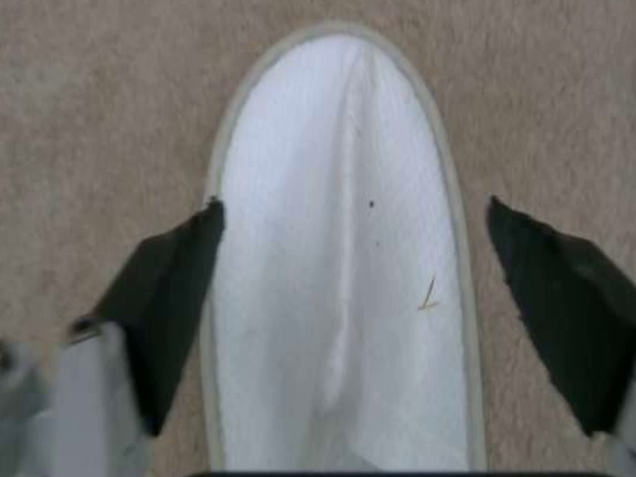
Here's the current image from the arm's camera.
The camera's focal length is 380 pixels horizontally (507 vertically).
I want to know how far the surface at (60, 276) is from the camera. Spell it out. Seventeen centimetres
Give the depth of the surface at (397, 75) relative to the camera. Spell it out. Eighteen centimetres
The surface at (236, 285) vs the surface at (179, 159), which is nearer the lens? The surface at (236, 285)
